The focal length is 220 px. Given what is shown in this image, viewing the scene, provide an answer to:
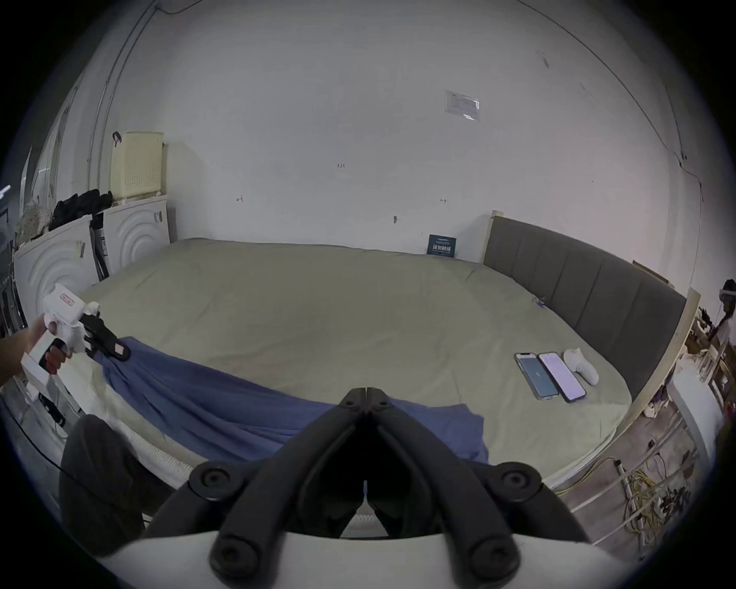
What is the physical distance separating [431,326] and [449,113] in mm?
1247

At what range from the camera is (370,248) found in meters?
1.29

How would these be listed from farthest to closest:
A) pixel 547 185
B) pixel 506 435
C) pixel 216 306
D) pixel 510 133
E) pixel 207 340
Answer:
pixel 547 185
pixel 510 133
pixel 216 306
pixel 207 340
pixel 506 435

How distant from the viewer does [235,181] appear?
42.65 inches

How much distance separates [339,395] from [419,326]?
0.929 feet

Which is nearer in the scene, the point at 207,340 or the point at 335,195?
the point at 207,340

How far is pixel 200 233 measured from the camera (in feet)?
3.98

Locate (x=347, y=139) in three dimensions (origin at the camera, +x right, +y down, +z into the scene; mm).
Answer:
(-112, -866, 1014)

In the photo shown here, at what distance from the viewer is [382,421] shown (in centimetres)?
7.5

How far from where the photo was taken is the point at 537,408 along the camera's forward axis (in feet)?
1.00

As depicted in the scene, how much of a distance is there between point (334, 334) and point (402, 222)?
95.5 cm

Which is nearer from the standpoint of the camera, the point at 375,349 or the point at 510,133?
the point at 375,349

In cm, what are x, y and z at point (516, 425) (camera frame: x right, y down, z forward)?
(26.0, 22.9, 27.7)

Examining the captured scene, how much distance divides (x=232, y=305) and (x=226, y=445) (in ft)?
1.32

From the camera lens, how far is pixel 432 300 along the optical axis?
67.3cm

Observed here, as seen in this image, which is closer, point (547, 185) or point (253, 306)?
point (253, 306)

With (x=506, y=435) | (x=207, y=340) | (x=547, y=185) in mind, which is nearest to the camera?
(x=506, y=435)

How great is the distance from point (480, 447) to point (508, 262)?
95.5 cm

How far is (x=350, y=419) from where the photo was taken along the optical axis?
0.08 metres

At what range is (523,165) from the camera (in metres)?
1.03

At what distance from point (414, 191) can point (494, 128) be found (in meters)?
0.71

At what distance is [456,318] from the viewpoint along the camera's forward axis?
1.906 ft

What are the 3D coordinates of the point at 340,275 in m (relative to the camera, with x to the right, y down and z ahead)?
(-0.100, -0.069, 0.787)
